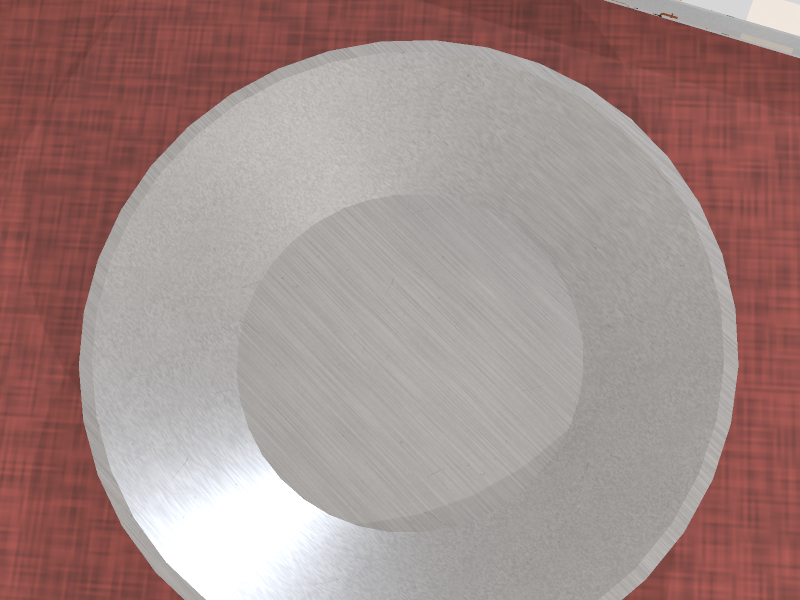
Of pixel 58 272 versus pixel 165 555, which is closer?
pixel 165 555

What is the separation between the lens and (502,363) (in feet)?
0.967

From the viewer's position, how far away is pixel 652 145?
288 mm

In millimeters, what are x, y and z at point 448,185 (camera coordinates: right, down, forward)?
(12, -27, 307)

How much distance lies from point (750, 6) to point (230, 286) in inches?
5.56

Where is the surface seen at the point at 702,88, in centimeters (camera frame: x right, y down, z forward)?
(7.4, -5.2, 31.4)

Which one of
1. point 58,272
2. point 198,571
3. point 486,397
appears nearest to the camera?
point 198,571

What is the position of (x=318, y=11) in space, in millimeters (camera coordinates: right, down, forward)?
(-21, -74, 329)

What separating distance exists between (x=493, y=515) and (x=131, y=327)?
9.2 cm

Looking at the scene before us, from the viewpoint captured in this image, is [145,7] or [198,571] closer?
[198,571]

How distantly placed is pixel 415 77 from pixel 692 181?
7.1 centimetres

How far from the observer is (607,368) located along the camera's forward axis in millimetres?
289

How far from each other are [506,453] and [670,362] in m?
0.042

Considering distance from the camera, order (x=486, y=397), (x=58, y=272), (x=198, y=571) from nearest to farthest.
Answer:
(x=198, y=571) < (x=486, y=397) < (x=58, y=272)

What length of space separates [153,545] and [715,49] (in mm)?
178

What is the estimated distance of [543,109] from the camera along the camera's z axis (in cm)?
29.6

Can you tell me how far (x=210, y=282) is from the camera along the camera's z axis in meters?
0.301

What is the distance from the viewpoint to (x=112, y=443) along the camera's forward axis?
281 millimetres

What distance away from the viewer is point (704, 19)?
0.317 meters

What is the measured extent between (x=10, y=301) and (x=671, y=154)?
165 millimetres

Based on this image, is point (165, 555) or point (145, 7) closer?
point (165, 555)

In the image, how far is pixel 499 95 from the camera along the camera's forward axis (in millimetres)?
299

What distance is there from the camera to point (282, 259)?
307 millimetres
